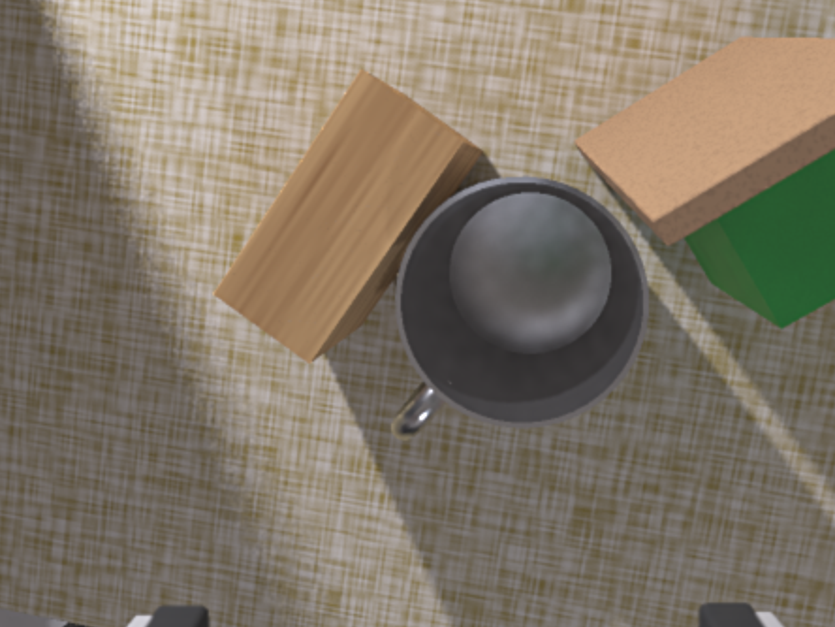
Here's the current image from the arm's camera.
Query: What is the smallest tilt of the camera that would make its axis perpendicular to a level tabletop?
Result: 11°.
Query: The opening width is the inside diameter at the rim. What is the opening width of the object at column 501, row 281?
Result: 79 mm.
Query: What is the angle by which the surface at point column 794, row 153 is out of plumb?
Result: 80°.
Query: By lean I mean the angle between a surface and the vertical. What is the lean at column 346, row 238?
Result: 90°.
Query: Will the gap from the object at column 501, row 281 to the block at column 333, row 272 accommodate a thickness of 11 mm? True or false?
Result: False.
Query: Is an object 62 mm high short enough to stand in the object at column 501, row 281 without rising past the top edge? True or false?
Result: True.
